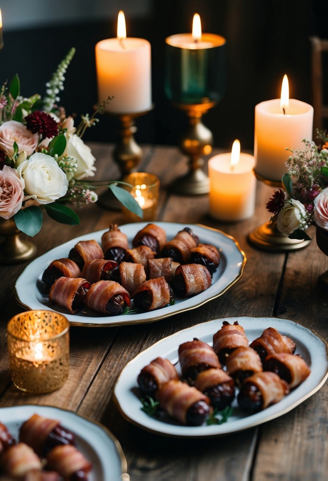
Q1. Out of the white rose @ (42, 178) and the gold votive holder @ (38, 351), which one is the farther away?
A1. the white rose

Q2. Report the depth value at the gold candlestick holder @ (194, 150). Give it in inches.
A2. roughly 53.2 inches

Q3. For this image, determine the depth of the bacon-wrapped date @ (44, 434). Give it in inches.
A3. roughly 30.8 inches

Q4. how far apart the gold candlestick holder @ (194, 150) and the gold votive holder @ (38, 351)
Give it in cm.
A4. roughly 57.2 centimetres

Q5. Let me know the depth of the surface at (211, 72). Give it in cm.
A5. roughly 130.4 centimetres

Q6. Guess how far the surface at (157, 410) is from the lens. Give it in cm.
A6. roughly 83.5 centimetres

